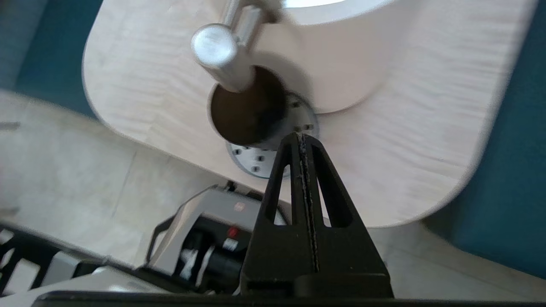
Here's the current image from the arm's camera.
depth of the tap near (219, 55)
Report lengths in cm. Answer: 14.8 cm
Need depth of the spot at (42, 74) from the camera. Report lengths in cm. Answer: 85.2 cm
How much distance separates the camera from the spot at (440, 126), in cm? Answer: 36.8 cm
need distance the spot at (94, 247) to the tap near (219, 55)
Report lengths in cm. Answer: 147.1 cm
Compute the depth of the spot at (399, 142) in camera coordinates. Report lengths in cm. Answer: 37.5 cm
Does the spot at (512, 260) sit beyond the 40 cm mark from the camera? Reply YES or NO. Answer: YES
